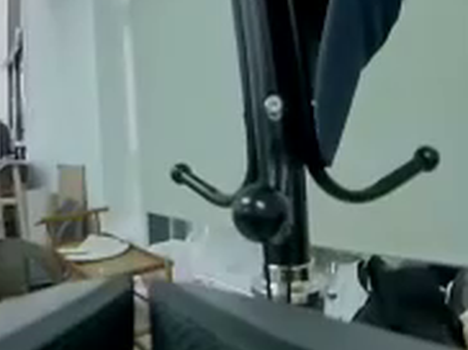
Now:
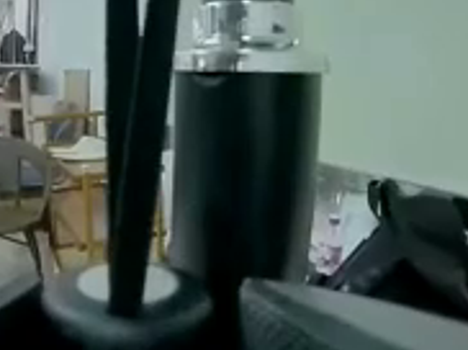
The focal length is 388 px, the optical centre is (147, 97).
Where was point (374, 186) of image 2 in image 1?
[362, 265]
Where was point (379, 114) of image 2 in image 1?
hidden
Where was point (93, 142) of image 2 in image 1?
[100, 241]
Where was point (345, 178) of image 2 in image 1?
[337, 258]
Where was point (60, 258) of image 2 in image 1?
out of view
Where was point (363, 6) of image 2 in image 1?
hidden
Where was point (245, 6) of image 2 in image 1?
[292, 271]
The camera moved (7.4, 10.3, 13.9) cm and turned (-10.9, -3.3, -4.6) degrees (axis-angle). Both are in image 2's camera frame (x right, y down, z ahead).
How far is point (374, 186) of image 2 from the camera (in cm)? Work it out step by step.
Same point in image 1: (362, 265)
Lens distortion: too large to triangulate
Depth ≈ 69.1 cm
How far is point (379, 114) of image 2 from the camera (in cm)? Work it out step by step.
Same point in image 1: hidden, so can't triangulate
Depth ≈ 78.1 cm
